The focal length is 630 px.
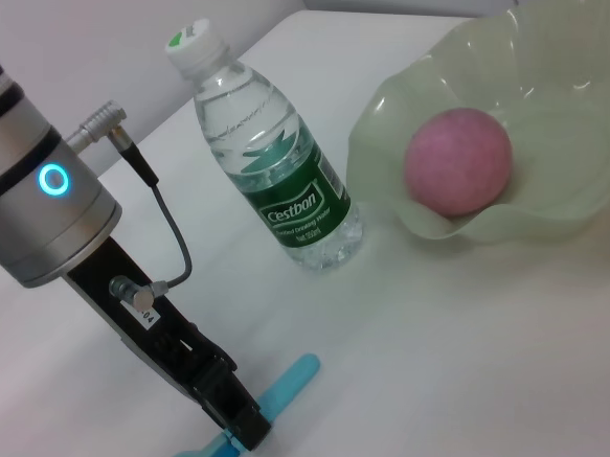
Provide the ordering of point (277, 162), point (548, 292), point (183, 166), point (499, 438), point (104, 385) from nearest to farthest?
point (499, 438) < point (548, 292) < point (277, 162) < point (104, 385) < point (183, 166)

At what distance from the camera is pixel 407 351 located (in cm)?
35.3

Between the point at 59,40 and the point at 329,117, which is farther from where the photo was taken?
the point at 59,40

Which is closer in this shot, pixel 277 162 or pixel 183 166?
pixel 277 162

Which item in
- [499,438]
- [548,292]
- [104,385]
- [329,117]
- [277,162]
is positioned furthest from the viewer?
[329,117]

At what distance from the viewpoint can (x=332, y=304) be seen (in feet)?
1.34

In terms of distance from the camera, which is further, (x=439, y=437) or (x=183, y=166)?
(x=183, y=166)

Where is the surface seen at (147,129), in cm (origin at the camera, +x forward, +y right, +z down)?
(82.1, -20.4, -12.8)

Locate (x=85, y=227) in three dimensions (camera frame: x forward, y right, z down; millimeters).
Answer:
(277, -96, 0)

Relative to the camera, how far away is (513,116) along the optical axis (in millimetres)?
447

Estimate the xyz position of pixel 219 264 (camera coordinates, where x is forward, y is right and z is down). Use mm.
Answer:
(511, -69, 29)

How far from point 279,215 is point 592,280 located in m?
0.18

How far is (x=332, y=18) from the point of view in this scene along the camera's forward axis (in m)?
0.77

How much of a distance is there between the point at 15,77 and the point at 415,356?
593mm

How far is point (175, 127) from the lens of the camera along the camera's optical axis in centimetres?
77.6

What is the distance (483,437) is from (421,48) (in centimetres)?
40.2

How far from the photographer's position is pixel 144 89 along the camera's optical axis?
0.80m

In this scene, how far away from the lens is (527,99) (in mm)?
447

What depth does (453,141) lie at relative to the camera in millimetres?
371

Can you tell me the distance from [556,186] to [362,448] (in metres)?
0.19

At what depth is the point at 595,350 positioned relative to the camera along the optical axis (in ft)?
0.98

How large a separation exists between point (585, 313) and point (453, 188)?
0.10 m

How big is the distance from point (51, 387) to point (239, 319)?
17.7 cm
